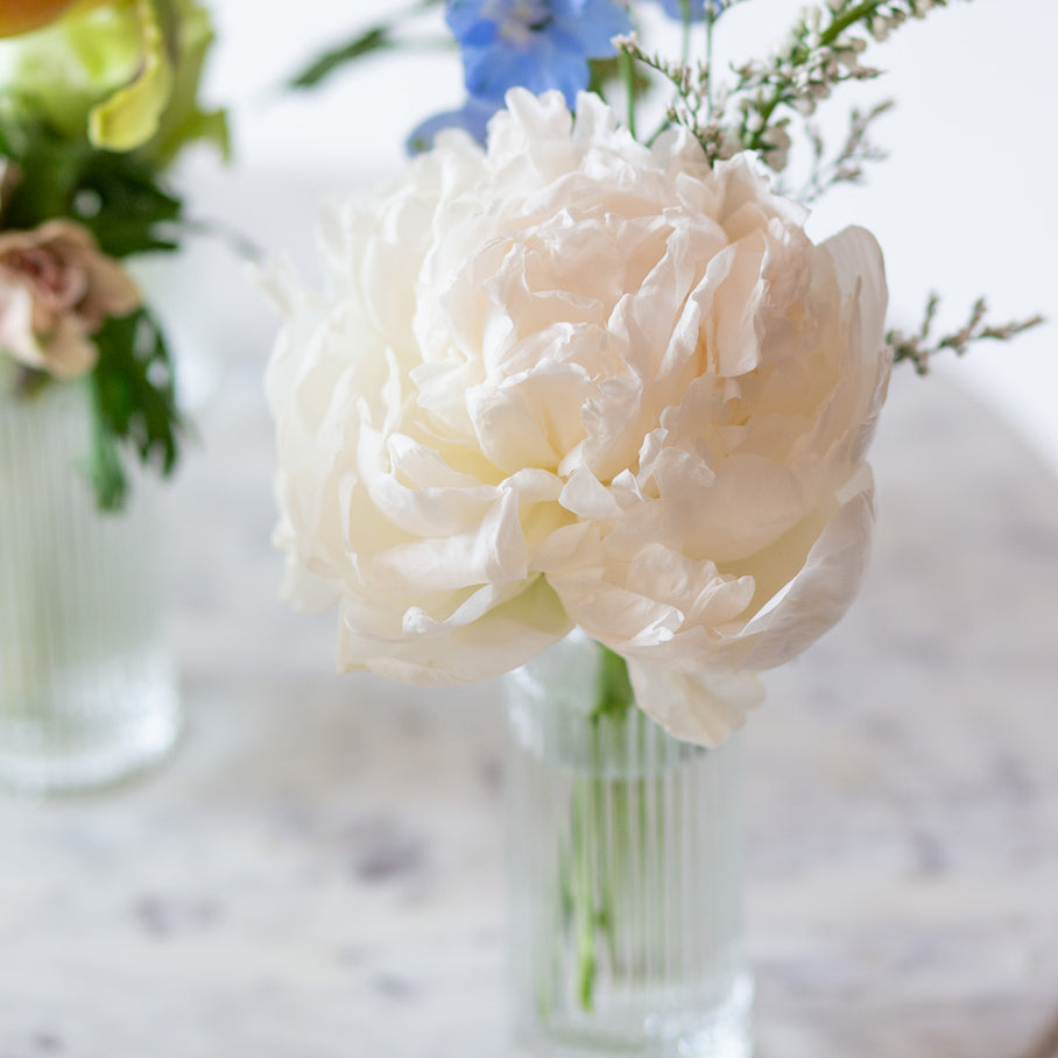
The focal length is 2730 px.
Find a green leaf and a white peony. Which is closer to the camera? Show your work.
Green leaf: pixel (132, 404), depth ≈ 68.1 cm
White peony: pixel (582, 415), depth ≈ 49.8 cm
Compare the depths: 49.8 < 68.1
Closer to the camera: white peony
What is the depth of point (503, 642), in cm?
51.7
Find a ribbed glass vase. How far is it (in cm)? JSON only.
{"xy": [622, 897], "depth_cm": 59.5}
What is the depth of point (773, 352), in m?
0.502
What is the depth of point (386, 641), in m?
0.513
